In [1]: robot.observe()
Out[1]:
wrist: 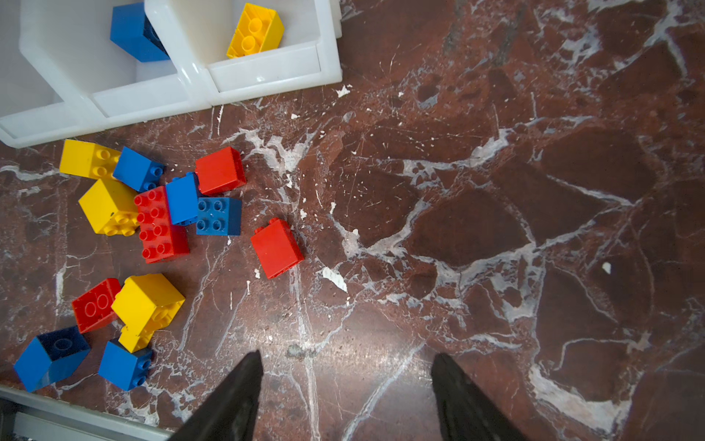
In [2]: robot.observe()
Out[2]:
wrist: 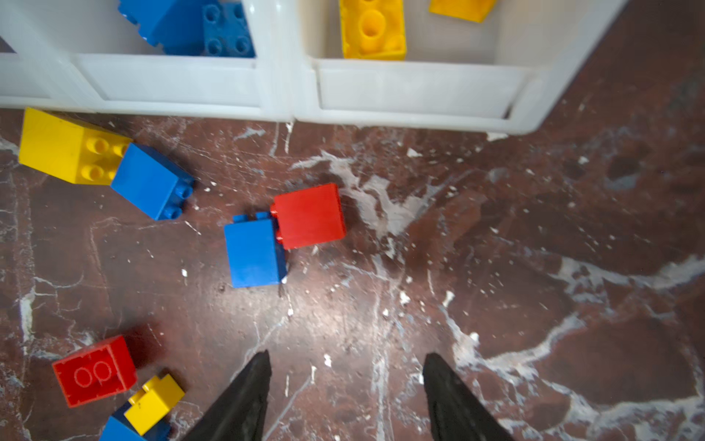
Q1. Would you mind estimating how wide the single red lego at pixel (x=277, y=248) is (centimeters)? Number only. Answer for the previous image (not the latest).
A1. 3.5

